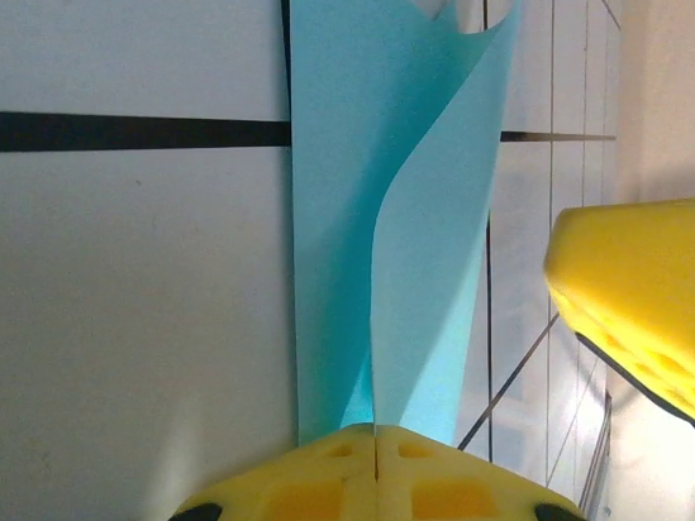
I'd like the distance from the camera to the paper @ (384,228). I need it in millimeters. Tell me briefly. -> That's 107 millimeters.
The surface at (275,473) and the surface at (637,444): which is further from the camera? Tell me briefly. -> The surface at (637,444), by depth.
Compare the surface at (631,369) with the surface at (691,321): which one is closer to the camera? Tell me briefly. -> The surface at (691,321).
How far are the paper @ (384,228) and the surface at (275,473) from each other, in millimeters? Tell me briefly. -> 54 millimeters
Distance of the surface at (482,495) from the lens, in millimeters? Tell me briefly. -> Estimated at 68 millimeters.
how far is the surface at (631,369) from the surface at (482,495) in real life
I need it in millimeters. Tell me briefly. -> Roughly 70 millimeters in a straight line.
